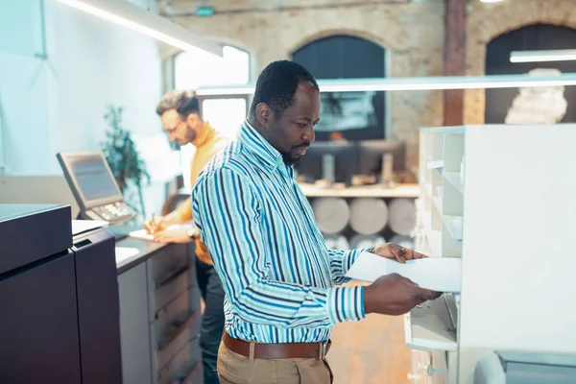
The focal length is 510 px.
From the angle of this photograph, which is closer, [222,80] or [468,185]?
[468,185]

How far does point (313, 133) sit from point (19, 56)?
354 centimetres

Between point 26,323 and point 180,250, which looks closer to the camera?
point 26,323

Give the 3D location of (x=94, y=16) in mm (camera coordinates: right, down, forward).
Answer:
(-1886, -1708, 4992)

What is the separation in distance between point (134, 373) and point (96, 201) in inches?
31.5

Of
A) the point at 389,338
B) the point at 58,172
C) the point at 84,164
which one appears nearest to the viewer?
the point at 84,164

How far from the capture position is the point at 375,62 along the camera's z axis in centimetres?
633

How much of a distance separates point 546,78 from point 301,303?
1930 millimetres

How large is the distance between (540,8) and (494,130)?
5263mm

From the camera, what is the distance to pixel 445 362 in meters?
1.72

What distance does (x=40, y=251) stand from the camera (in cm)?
124

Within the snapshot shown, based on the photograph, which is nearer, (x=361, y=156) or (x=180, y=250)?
(x=180, y=250)

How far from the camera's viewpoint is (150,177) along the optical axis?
5.59 metres

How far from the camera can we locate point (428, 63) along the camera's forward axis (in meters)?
6.09

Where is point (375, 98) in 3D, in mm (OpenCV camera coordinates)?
(1084, -1155, 6320)

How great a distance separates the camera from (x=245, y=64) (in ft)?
21.7

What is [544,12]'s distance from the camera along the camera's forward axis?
5734 mm

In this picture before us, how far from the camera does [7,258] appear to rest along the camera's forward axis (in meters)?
1.12

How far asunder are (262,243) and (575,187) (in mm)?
863

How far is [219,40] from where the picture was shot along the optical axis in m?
6.59

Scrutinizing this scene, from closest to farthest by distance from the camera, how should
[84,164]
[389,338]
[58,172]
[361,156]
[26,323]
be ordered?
[26,323] < [84,164] < [389,338] < [58,172] < [361,156]

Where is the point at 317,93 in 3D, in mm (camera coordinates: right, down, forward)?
(78, -261, 1359)

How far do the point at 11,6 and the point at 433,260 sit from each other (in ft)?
13.3
